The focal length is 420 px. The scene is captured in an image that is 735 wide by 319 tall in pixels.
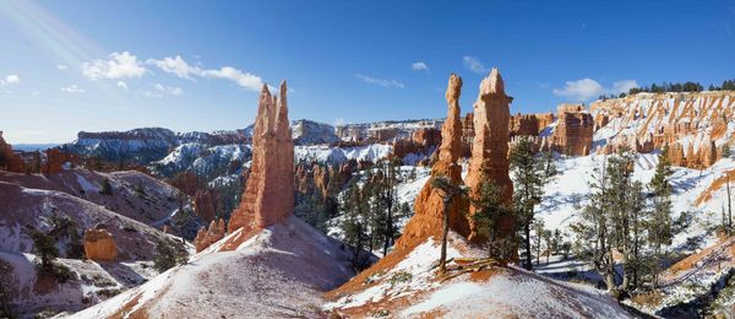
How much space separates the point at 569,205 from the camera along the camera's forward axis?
71.8m

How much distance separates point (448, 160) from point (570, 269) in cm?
1851

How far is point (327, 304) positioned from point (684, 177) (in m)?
76.8

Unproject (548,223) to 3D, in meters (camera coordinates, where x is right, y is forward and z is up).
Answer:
(28.87, 66.81, -10.27)

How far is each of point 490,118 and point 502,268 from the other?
64.0ft

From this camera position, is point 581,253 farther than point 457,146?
No

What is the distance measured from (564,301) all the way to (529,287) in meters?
1.67

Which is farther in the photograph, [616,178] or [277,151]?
[277,151]

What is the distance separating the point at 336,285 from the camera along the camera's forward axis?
40406mm

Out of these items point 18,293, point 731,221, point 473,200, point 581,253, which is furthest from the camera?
point 731,221

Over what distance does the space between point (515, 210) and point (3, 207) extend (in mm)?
69574

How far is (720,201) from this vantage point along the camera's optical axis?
58656 millimetres

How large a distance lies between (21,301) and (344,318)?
119 ft

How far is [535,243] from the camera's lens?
190ft

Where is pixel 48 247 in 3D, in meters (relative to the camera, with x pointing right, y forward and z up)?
(-32.45, 42.53, -8.91)

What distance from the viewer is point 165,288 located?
25.5 m

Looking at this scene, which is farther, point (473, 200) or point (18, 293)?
point (18, 293)

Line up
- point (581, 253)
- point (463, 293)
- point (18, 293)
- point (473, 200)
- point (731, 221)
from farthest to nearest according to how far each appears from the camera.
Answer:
1. point (731, 221)
2. point (18, 293)
3. point (581, 253)
4. point (473, 200)
5. point (463, 293)

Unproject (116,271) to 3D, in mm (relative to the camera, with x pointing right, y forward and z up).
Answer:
(-29407, 49094, -13158)

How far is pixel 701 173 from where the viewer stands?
252 ft

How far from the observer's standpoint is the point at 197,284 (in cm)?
2662

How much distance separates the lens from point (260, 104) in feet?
168

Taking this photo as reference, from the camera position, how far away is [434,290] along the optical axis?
73.5ft
